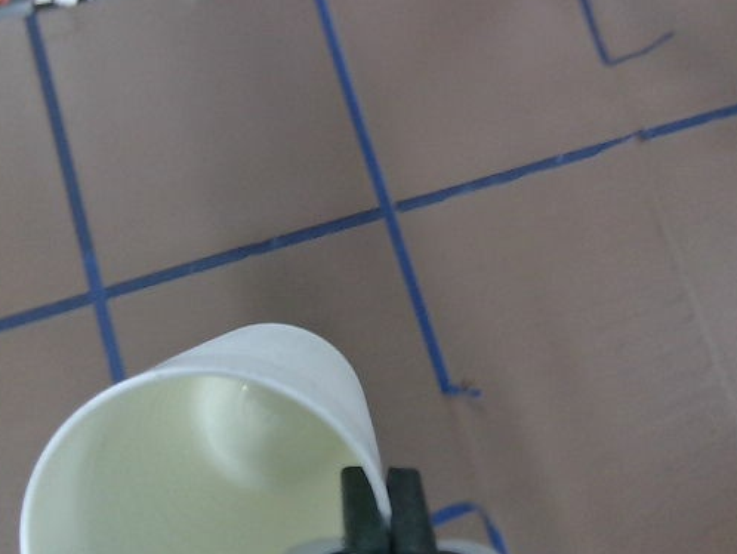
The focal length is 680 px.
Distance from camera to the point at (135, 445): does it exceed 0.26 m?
no

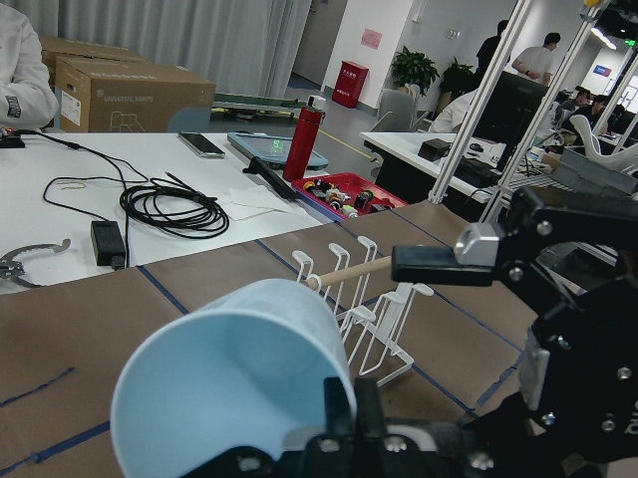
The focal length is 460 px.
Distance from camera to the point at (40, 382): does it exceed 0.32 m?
yes

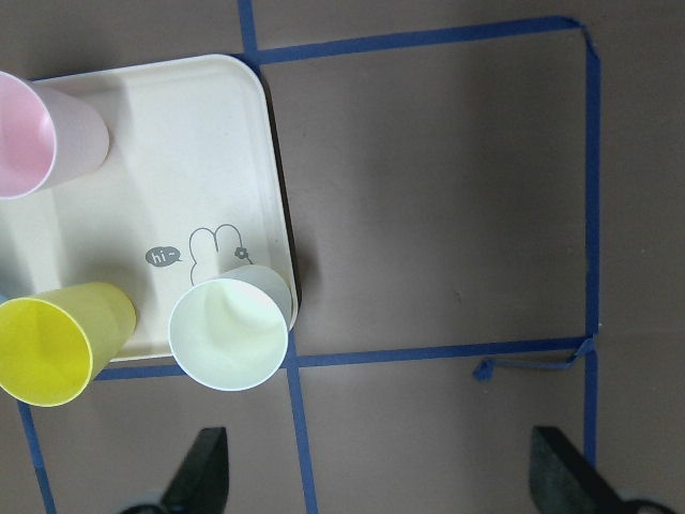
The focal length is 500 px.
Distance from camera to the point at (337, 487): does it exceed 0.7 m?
no

